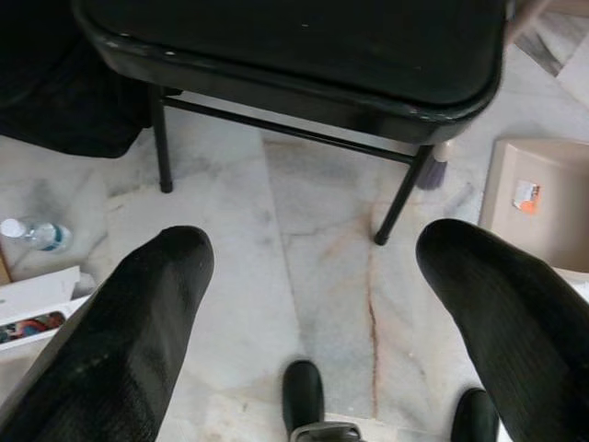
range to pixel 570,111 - 0.80 metres
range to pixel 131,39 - 0.31 metres
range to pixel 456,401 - 0.65 metres
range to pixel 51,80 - 0.50 metres
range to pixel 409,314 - 0.68 metres
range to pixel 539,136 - 0.78 metres
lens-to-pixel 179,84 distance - 0.33 metres
